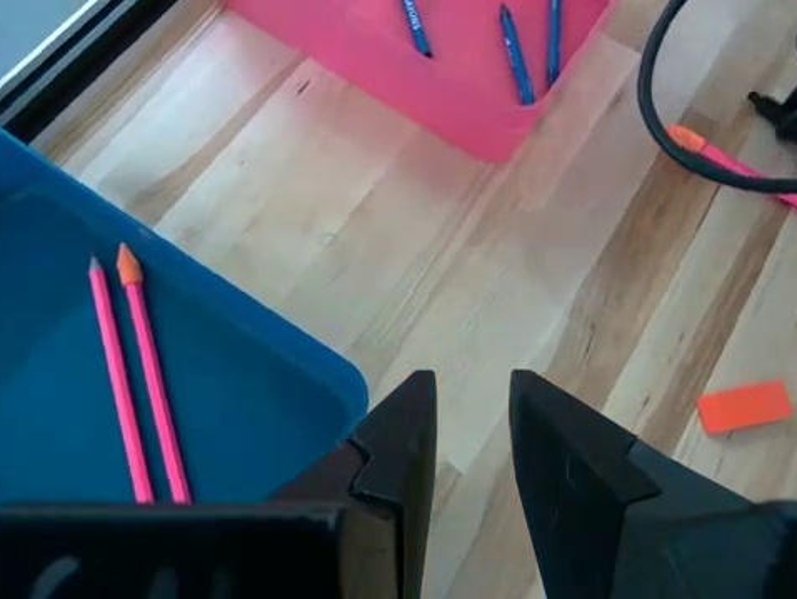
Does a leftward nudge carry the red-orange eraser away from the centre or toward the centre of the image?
toward the centre
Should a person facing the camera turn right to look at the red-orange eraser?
no
